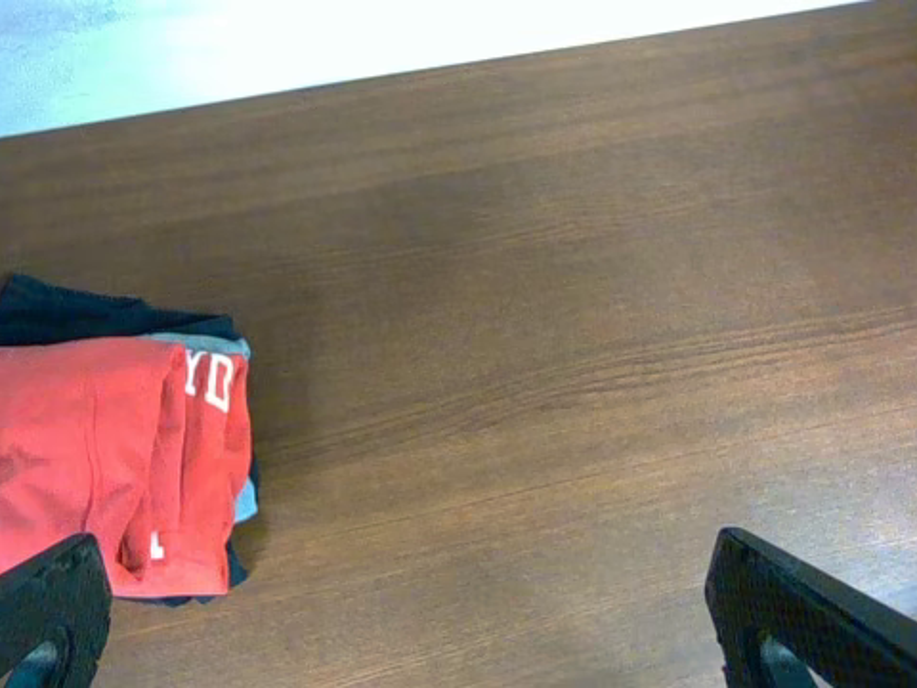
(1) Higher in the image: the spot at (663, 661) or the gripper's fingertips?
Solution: The gripper's fingertips.
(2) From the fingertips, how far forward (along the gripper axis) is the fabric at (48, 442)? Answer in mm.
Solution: 271 mm.
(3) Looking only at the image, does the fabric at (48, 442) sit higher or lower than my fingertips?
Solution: Higher.
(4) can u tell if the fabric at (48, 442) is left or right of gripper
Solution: Left.
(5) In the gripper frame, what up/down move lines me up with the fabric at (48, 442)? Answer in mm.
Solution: 169 mm down.
